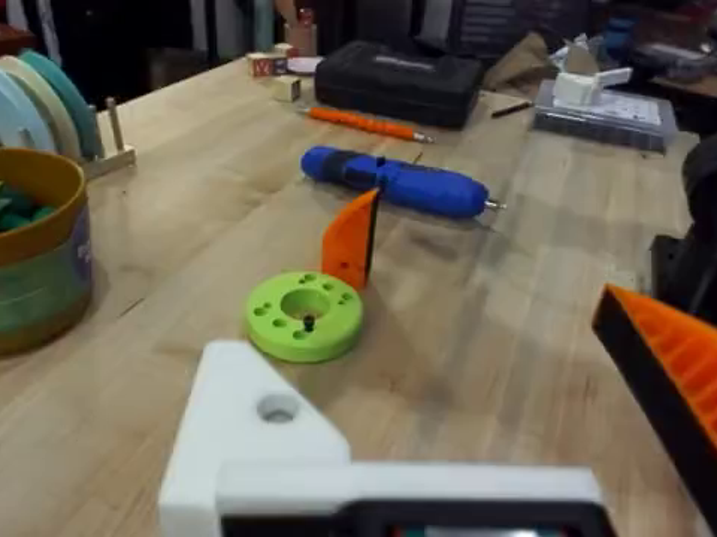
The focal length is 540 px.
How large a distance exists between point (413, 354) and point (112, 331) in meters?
0.222

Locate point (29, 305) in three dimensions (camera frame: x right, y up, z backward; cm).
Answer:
(-21.5, -2.4, -35.1)

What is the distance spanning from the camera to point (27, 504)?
285 millimetres

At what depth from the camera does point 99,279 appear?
1.455ft

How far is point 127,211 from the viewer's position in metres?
0.534

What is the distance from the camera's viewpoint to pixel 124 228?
0.509 metres

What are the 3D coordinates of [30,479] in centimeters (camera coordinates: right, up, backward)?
(-18.2, -11.7, -29.7)

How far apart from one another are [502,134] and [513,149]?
1.95 inches

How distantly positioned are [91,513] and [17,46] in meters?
1.466

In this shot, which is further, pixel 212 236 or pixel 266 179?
pixel 266 179

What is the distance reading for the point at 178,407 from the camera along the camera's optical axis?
346mm

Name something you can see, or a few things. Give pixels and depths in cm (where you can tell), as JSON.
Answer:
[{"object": "bare white holder", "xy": [259, 425]}, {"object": "bright-green disc", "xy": [303, 313], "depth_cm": 42.5}]

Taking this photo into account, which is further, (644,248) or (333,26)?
(333,26)

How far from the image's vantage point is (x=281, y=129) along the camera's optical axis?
740 mm

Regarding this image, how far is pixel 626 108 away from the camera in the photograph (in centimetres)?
83.9

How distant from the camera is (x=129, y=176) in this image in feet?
1.942

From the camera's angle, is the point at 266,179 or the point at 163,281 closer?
the point at 163,281

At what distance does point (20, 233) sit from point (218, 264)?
174 mm
